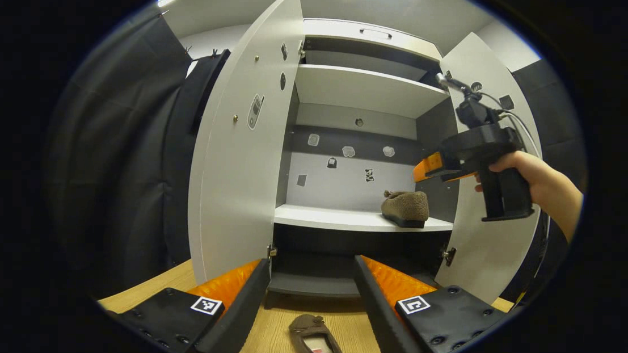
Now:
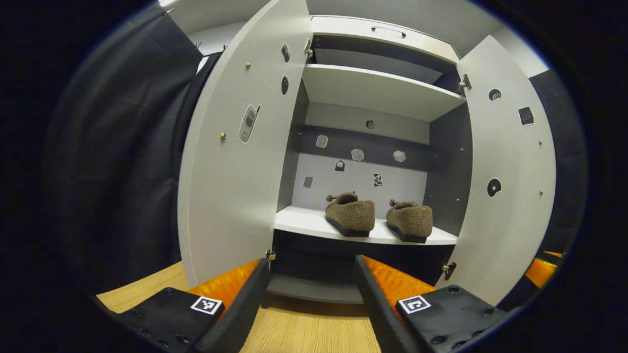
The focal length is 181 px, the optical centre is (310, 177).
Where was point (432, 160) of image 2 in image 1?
[420, 154]
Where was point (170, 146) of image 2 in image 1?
[164, 148]
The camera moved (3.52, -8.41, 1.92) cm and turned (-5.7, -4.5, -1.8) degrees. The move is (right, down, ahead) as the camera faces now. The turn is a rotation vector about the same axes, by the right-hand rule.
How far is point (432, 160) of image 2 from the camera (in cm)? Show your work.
In image 1: (420, 154)
Lens distortion: too large to triangulate
Estimated depth ≈ 57.8 cm
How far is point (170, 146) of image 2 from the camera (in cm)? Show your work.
In image 1: (164, 148)
Lens distortion: too large to triangulate
Estimated depth ≈ 74.3 cm
